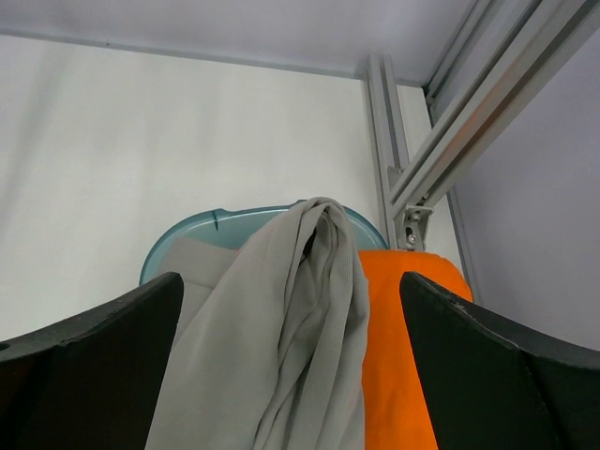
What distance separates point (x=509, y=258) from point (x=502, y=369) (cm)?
roughly 45.1 centimetres
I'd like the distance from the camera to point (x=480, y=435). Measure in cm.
roughly 8.6 centimetres
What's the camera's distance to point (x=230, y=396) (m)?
roughly 0.226 metres
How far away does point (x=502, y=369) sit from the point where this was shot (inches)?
roughly 3.0 inches
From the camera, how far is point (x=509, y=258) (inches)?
roughly 18.4 inches
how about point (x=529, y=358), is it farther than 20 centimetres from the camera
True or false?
false
